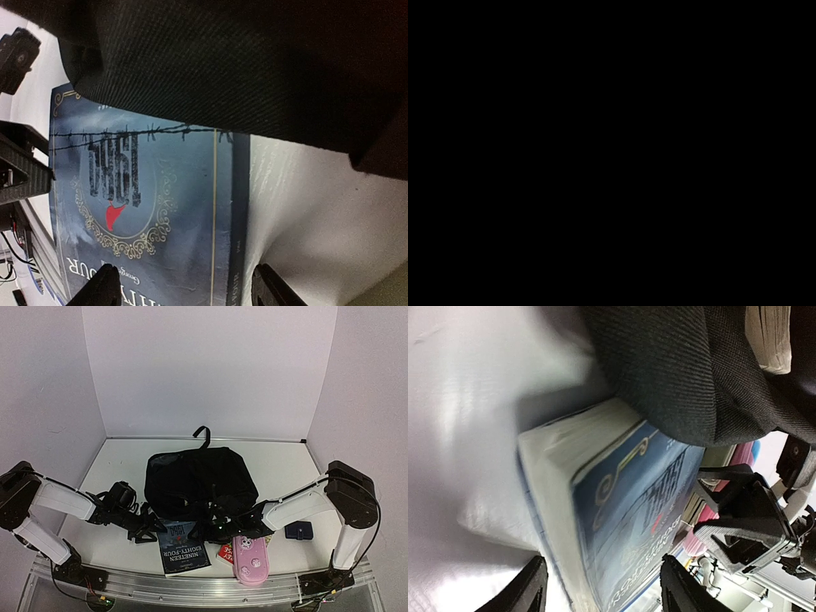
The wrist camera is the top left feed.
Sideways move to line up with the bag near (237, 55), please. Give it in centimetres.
Roughly 1.1 centimetres to the right for the bag near (237, 55).

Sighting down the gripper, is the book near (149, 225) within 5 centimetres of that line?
yes

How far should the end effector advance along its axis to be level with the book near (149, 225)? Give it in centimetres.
That'd be 2.4 centimetres.

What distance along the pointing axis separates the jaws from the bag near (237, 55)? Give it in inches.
Looks like 0.4 inches.

